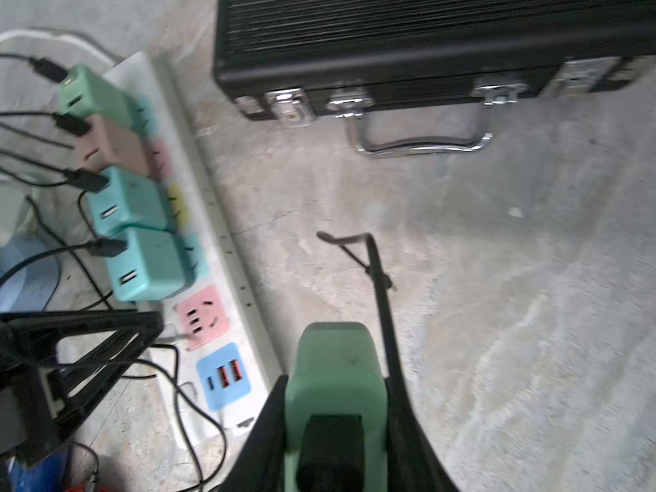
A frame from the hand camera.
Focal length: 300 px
Query: To end up at the power strip, does the green adapter have to move farther from the camera or closer to it?
Result: Farther
Query: Looking across the image horizontally, which side of the power strip are the gripper fingers on?
Result: Right
Query: Which way, right or left, must a person slide the black case at pixel (450, 24) in this image to put it in line with the gripper?
Result: Left
Query: To put the empty pink socket at the power strip, which way in the frame must it move? Answer with up or down.
Result: Up
Query: For alignment with the gripper, which side of the frame should the empty pink socket be shifted toward?
Result: Right
Query: Answer right or left: where is the green adapter relative to the black case at pixel (450, 24) in the photo?
Result: Left
